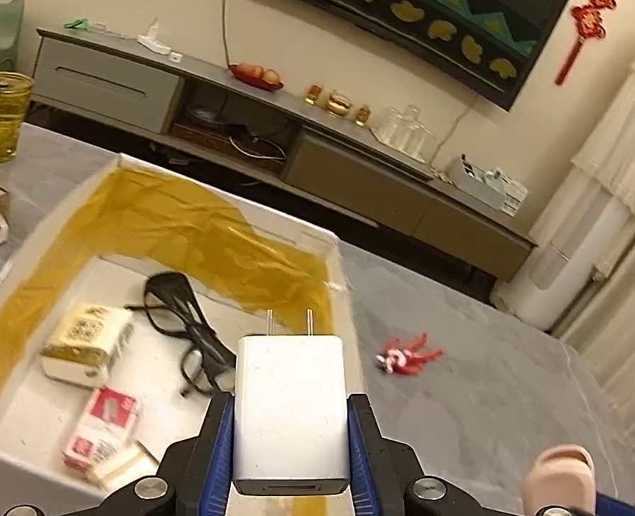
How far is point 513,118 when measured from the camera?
1916mm

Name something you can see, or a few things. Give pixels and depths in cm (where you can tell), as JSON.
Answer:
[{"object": "gold-and-white pack", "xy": [87, 344], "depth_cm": 28.6}, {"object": "white USB charger", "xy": [291, 415], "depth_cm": 10.7}, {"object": "yellow glass", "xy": [2, 116]}, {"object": "TV cabinet", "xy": [290, 145], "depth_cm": 169.2}, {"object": "red-and-white pack", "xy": [101, 429], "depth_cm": 25.4}]

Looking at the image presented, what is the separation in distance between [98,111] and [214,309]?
1413 mm

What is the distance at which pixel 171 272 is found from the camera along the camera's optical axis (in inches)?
16.26

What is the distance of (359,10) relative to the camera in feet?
5.11

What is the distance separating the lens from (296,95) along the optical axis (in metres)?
1.83

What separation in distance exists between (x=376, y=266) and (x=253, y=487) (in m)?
0.63

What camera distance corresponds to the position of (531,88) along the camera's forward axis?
6.035 ft

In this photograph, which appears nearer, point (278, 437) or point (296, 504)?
point (278, 437)

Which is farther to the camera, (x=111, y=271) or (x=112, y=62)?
(x=112, y=62)

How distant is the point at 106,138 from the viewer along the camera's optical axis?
169.5 centimetres

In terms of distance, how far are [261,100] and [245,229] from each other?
1.25m

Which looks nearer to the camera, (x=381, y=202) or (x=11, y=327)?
(x=11, y=327)

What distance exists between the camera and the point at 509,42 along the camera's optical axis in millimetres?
1626

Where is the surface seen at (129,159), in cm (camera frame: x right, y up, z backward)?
(-17.0, 9.3, -36.7)

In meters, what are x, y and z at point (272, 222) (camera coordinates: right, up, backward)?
(-0.042, 0.033, -0.410)

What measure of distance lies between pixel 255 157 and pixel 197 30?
2.126 feet

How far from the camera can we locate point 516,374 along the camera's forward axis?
0.64 meters
